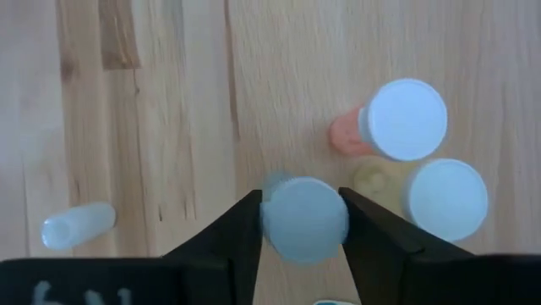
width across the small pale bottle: 3.2 cm
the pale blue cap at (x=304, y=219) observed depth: 8.6 cm
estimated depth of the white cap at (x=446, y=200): 9.0 cm
